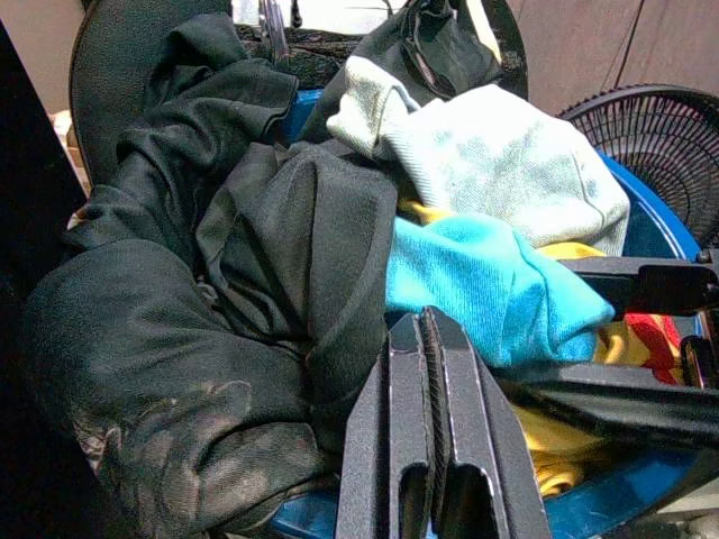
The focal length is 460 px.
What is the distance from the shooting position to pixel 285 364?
0.564 feet

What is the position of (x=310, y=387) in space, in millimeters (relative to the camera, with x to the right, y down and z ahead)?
(-19, 44, 168)

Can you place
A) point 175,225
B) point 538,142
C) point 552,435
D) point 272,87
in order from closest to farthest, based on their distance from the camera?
point 552,435, point 538,142, point 175,225, point 272,87

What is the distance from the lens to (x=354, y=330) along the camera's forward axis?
0.433ft

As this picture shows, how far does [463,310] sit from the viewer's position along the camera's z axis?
0.367 feet

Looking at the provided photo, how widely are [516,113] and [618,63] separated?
69.8 centimetres

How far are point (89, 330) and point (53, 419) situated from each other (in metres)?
0.040

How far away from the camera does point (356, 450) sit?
6.5cm

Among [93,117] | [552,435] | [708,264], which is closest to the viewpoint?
[552,435]

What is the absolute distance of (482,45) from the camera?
12.81 inches

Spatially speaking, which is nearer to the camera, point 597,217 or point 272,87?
point 597,217

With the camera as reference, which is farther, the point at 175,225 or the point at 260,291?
the point at 175,225

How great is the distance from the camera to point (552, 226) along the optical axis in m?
0.210

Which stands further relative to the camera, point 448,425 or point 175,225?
point 175,225

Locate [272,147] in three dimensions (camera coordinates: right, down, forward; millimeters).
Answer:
(-49, -69, 253)

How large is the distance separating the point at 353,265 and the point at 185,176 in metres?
0.143

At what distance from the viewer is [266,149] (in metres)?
0.249

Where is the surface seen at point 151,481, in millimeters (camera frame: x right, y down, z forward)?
(-61, 62, 132)

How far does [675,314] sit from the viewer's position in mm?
155

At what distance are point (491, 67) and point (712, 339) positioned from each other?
9.94 inches

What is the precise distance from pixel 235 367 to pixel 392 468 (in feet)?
0.345

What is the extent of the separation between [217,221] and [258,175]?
0.032m

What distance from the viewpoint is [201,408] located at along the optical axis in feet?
0.461
